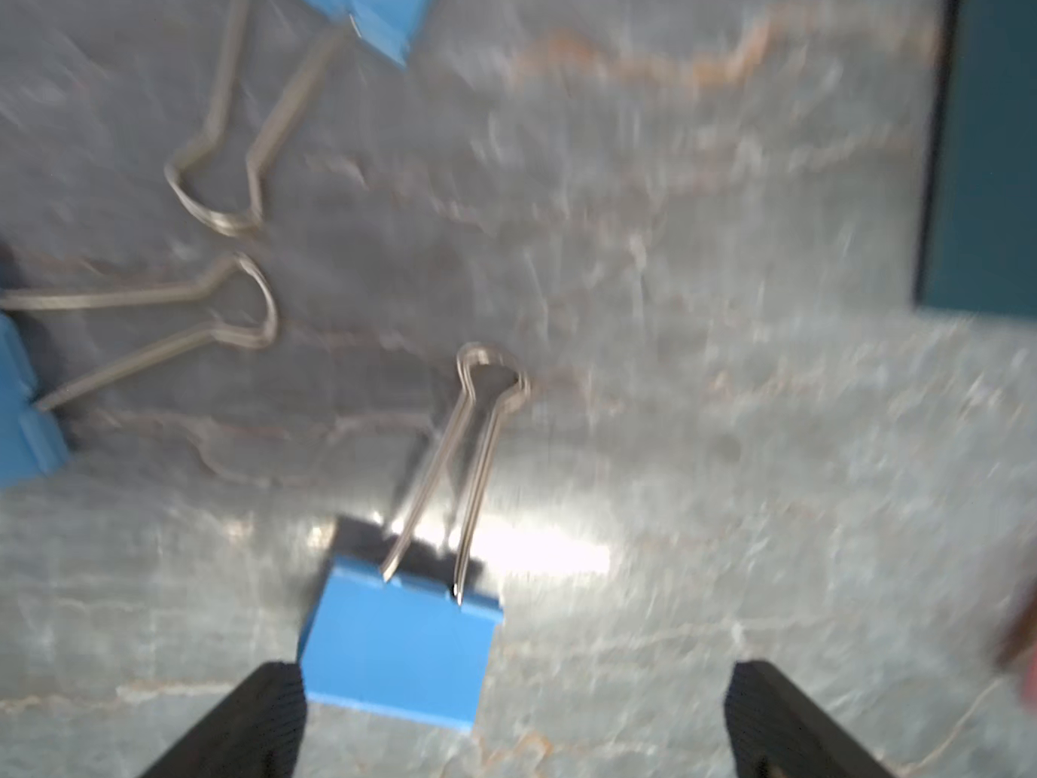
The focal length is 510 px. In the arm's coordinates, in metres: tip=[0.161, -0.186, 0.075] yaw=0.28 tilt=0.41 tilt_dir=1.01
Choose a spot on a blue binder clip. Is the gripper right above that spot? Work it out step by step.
Blue binder clip: pixel (397, 638)
Going straight down, the gripper lands at: (439, 533)
Error right in the picture ≈ -0.016 m
Error up in the picture ≈ -0.018 m
Picture right, in the arm's axes = (cos(yaw), sin(yaw)) = (cos(0.28), sin(0.28)) = (0.961, 0.276)
Picture up, in the arm's axes = (-sin(yaw), cos(yaw)) = (-0.276, 0.961)
Move = error right · picture right + error up · picture up = -0.016 · (0.961, 0.276) + (-0.018) · (-0.276, 0.961) = (-0.010, -0.022) m
Goal = tip + move = (0.161, -0.186) + (-0.010, -0.022) = (0.151, -0.208) m
Distance to move = √((-0.010)² + (-0.022)²) = 0.024 m
Lined up (within 0.02 m)? 0.024 ≥ 0.02, so no
